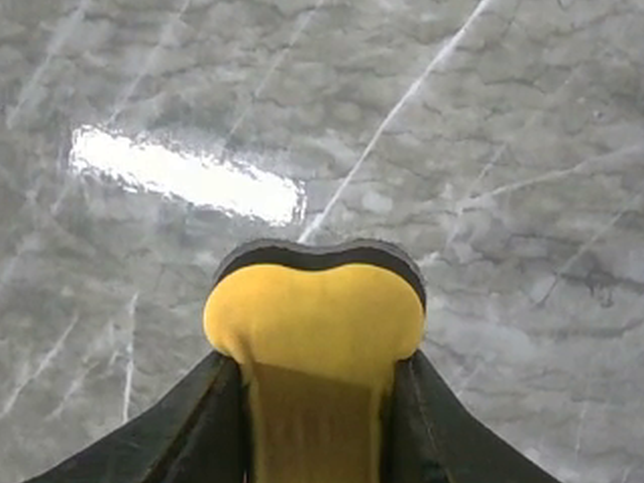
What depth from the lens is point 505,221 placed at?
25.7cm

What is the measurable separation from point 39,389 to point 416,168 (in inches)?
6.69

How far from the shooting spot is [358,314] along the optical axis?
0.418ft

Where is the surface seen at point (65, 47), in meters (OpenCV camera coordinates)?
(-0.085, -0.064, 0.269)

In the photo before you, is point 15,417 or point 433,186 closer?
point 433,186

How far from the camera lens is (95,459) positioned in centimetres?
9.0

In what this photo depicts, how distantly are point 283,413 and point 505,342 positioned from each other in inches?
6.94

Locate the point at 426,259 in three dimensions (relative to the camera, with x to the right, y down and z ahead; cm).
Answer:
(3.5, 0.6, 26.6)

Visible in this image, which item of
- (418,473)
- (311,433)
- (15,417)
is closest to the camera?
(418,473)

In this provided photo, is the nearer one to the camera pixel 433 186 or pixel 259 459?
pixel 259 459

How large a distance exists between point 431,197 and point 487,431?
164 mm

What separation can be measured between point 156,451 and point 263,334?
4.0 centimetres

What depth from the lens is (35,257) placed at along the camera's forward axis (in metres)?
0.293

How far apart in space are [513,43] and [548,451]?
0.463 feet

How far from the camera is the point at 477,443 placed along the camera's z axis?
0.096 meters

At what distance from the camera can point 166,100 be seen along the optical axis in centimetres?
26.7

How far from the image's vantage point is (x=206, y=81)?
0.263 meters

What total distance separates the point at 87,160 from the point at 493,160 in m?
0.138

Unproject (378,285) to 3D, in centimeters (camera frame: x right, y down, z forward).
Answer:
(0.9, 0.7, 12.7)

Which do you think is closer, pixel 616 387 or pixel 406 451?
pixel 406 451

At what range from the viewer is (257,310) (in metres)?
0.128

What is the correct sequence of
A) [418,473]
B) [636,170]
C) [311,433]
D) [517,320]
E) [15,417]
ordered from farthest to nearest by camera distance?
1. [15,417]
2. [517,320]
3. [636,170]
4. [311,433]
5. [418,473]

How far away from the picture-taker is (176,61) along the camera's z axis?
0.263m
